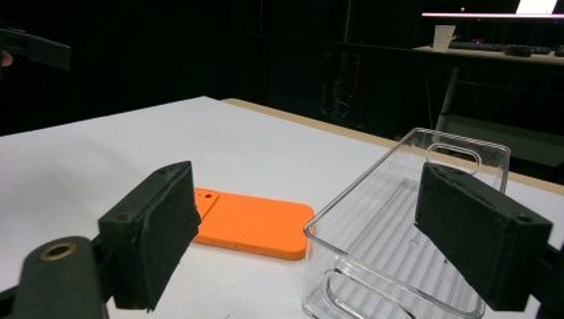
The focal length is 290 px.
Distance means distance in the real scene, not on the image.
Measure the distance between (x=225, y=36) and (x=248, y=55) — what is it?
20.5 cm

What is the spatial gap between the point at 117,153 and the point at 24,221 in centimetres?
16.5

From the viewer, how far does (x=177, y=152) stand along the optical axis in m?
0.451

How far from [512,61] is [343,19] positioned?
1.396 metres

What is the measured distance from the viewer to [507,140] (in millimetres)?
1456

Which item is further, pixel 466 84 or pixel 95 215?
pixel 466 84

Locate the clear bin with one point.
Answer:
(405, 233)

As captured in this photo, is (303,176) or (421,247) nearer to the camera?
(421,247)

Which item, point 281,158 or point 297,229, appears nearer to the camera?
point 297,229

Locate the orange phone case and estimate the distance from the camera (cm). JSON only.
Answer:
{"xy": [249, 221], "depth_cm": 28.4}

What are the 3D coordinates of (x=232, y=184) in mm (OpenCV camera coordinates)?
(-63, 32, 371)

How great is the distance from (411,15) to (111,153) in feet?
5.401

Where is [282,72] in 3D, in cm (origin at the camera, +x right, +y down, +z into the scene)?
(0.7, -52.6, 175.8)

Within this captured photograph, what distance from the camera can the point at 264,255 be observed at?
0.259 m

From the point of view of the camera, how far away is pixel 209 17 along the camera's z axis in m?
1.302

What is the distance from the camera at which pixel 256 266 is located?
24.8 centimetres

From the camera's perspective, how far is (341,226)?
23.5cm

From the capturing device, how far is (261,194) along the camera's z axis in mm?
349

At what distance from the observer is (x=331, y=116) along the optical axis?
2075mm
